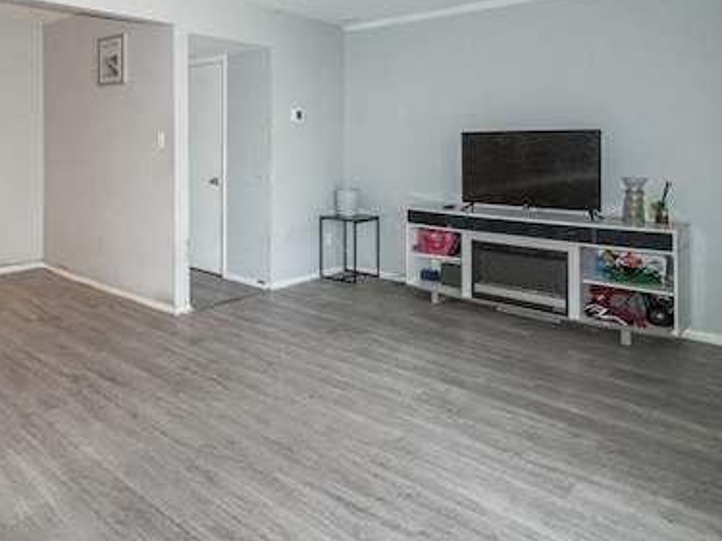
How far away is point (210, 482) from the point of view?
2360mm

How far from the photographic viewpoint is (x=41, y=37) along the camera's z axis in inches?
219

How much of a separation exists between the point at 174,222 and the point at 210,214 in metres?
1.42

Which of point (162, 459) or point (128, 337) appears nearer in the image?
point (162, 459)

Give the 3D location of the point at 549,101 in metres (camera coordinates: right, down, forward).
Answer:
(1.45, -1.35, 4.92)

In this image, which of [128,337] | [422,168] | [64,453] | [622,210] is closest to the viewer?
[64,453]

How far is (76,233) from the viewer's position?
5.45 metres

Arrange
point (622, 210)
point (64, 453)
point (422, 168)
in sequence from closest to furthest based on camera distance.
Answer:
point (64, 453) → point (622, 210) → point (422, 168)

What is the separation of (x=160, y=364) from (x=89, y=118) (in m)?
2.85

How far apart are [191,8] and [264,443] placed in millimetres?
3305

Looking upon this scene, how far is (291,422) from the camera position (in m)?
2.92

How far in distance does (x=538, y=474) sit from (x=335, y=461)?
80cm

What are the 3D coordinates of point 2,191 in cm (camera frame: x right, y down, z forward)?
(-360, -78, 548)

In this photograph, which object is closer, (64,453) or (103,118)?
(64,453)

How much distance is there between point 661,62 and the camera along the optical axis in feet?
14.5

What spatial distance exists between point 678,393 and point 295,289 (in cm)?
297

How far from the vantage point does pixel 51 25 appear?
17.9 ft

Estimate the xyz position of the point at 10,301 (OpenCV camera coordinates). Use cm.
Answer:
(-292, 27, 463)

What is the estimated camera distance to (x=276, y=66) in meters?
5.17

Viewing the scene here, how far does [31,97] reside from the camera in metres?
5.59

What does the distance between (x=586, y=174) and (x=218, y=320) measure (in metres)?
2.88

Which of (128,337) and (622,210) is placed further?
(622,210)

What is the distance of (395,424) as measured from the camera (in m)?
2.98
